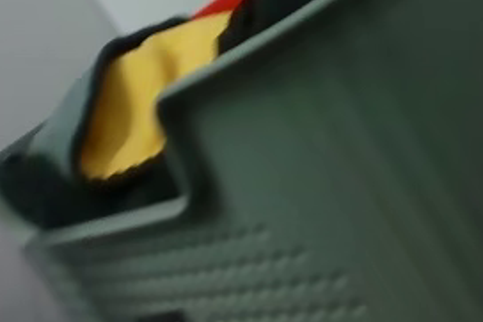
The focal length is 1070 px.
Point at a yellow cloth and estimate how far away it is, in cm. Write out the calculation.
Location: (123, 134)
Endpoints: (94, 178), (182, 24)
Apparent span = √((182 - 94)² + (178 - 24)²) = 177 px
True span ≈ 7.9 cm
Depth = focal length · true span / apparent span = 1070 · 7.9 / 177 = 47.8 cm
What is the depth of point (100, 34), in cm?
86.7
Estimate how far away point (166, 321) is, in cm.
43.3
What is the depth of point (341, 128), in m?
0.290
